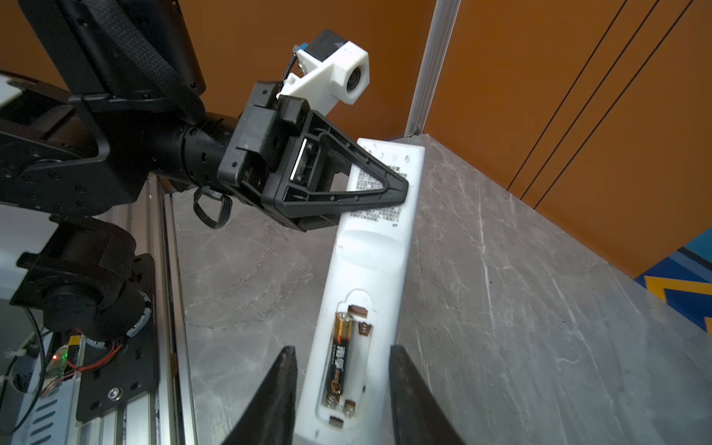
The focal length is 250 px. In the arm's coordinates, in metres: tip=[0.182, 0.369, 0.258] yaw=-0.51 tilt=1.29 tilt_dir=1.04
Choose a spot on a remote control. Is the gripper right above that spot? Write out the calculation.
Remote control: at (370, 250)
Going straight down, the gripper lands at: (335, 406)
Error right in the picture ≈ 0.018 m
Error up in the picture ≈ 0.066 m
Picture right, in the arm's axes = (cos(yaw), sin(yaw)) = (cos(-0.51), sin(-0.51)) = (0.873, -0.488)
Picture up, in the arm's axes = (-sin(yaw), cos(yaw)) = (0.488, 0.873)
Move = error right · picture right + error up · picture up = 0.018 · (0.873, -0.488) + 0.066 · (0.488, 0.873) = (0.048, 0.049) m
New position = tip + move = (0.182, 0.369) + (0.048, 0.049) = (0.230, 0.418) m
Distance to move = √(0.048² + 0.049²) = 0.069 m
Lined up (within 0.02 m)? 0.069 ≥ 0.02, so no
